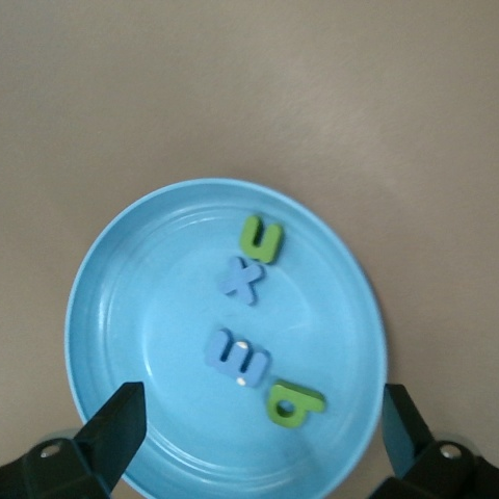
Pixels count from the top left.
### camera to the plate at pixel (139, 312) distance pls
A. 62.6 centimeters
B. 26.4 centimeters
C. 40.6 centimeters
B

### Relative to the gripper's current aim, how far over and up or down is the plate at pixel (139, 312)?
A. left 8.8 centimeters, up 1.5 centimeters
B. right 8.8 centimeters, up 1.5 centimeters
A

